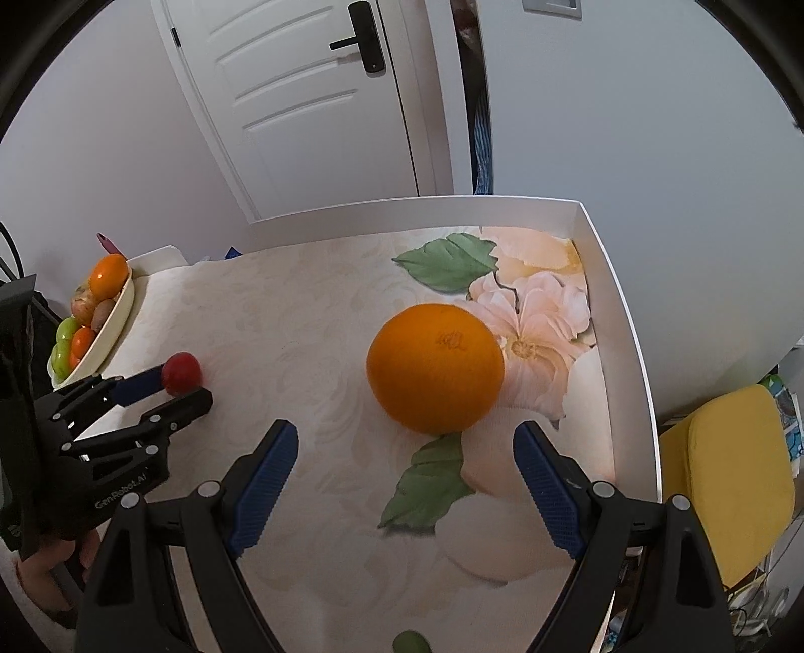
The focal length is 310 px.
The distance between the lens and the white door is 781 mm.
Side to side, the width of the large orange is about 55 mm.
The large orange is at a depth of 114 mm.
